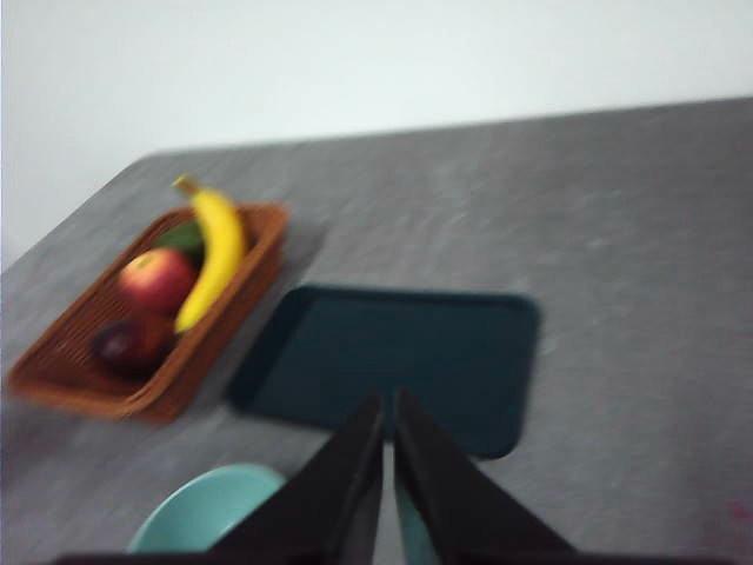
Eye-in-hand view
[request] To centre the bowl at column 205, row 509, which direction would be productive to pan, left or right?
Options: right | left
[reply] left
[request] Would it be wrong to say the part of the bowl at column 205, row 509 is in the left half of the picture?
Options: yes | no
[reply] no
